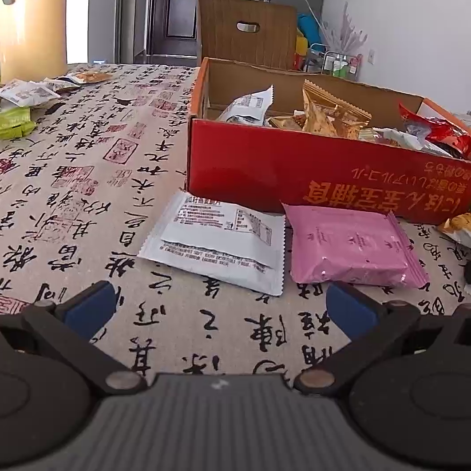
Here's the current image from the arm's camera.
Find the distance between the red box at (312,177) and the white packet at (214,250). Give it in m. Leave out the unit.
0.088
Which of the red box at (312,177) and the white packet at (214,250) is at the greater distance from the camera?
red box
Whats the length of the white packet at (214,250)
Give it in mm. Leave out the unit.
82
